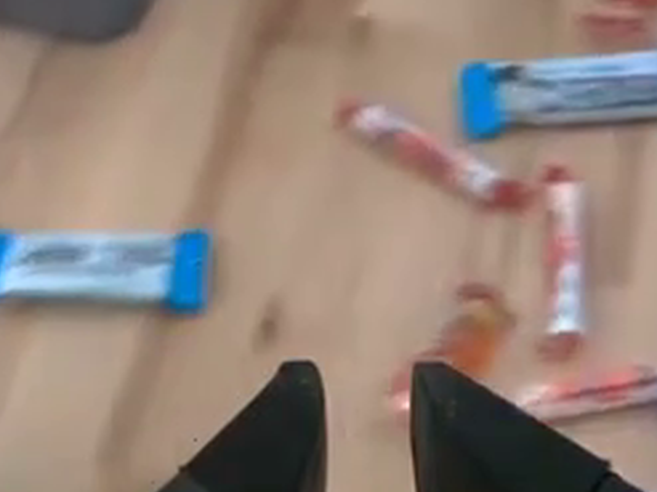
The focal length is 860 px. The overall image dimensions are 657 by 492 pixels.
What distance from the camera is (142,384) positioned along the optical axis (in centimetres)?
32.4

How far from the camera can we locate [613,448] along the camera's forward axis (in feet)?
0.97

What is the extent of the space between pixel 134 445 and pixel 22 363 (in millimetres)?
59

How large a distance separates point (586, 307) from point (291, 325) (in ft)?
0.36

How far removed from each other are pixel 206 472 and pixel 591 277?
273mm

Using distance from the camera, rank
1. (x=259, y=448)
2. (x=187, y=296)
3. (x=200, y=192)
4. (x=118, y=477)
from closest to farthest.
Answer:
(x=259, y=448) → (x=118, y=477) → (x=187, y=296) → (x=200, y=192)

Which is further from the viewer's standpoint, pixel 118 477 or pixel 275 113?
pixel 275 113

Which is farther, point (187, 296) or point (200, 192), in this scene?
point (200, 192)

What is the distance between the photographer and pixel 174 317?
335 mm

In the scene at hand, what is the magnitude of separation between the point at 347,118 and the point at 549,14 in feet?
0.34

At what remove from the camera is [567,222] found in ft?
1.07

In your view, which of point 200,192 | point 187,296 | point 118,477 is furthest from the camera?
point 200,192

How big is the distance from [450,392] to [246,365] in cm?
23.3

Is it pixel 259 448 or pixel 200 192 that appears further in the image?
pixel 200 192

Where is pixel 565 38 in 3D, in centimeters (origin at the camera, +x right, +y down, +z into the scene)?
(10.2, -8.9, 37.7)

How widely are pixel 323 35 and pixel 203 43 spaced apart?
56 mm

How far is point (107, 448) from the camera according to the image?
1.030 feet

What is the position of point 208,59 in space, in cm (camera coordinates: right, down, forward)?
(-5.5, -8.5, 39.3)

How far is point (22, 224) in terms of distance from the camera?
363 millimetres

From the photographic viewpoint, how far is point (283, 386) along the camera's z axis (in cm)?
9.7

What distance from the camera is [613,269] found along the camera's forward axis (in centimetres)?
32.5

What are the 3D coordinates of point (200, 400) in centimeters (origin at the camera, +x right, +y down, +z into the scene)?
(-4.8, 5.7, 31.9)

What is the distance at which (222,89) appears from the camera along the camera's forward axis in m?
0.39
